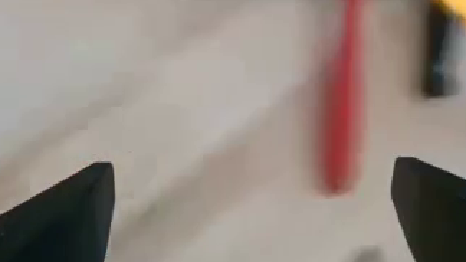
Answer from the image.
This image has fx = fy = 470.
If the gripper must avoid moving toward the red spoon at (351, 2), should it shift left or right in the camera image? left
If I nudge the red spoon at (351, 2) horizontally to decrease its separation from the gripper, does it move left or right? left
